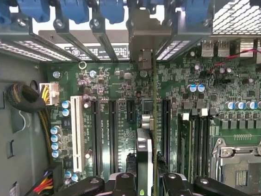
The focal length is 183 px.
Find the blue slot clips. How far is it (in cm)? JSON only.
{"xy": [114, 6], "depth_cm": 8.7}
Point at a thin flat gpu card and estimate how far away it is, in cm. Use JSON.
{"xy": [144, 159], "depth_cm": 13.3}
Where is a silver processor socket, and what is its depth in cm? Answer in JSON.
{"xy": [243, 168], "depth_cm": 22.2}
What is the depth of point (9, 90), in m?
0.149
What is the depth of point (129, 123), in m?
0.216
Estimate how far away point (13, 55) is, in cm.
14.9
